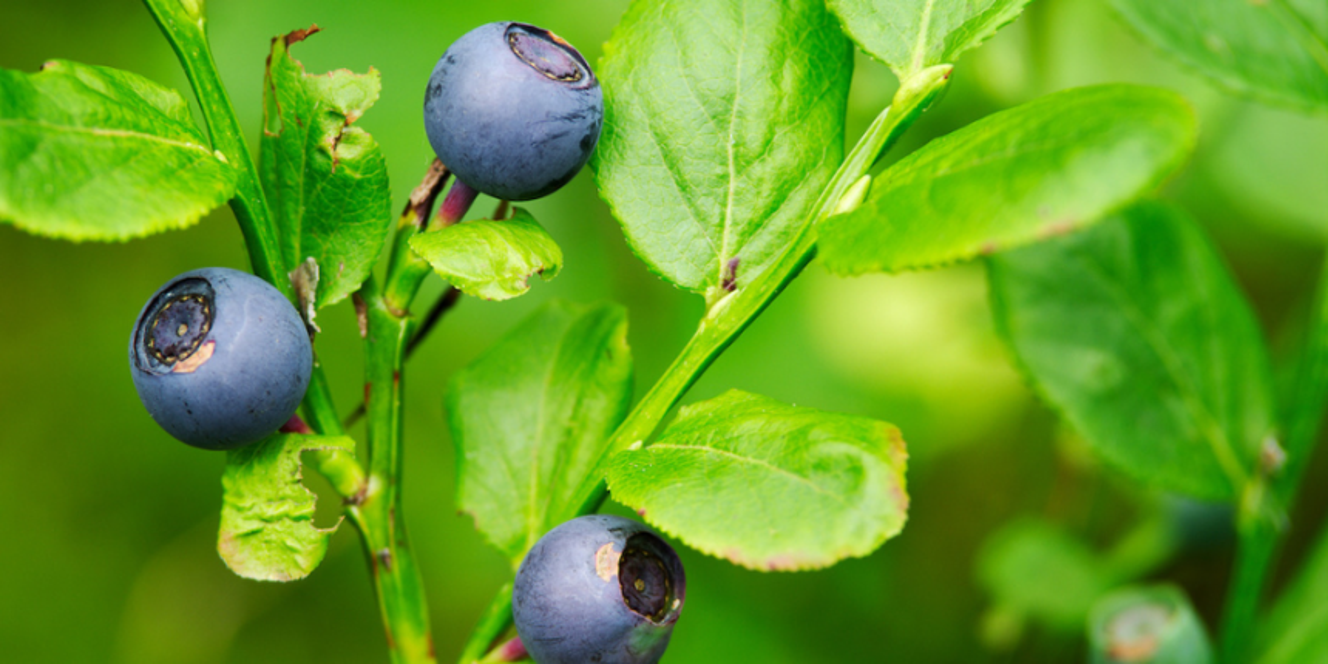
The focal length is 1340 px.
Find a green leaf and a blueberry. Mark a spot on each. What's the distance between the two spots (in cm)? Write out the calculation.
Green leaf: pixel (1013, 178), depth ≈ 5.4 cm
Blueberry: pixel (220, 359), depth ≈ 5.8 cm
Offset across the image ≈ 3.4 cm
Depth offset = 5.8 − 5.4 = 0.4 cm
Total distance = √(offset across the image² + depth offset²) = √(3.4² + 0.4²) = 3.4 cm
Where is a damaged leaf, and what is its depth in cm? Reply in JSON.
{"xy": [769, 484], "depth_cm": 5.7}
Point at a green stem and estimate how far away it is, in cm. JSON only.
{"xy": [766, 281], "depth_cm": 6.6}
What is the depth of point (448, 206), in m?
0.067
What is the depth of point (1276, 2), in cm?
9.3
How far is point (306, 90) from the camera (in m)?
0.064
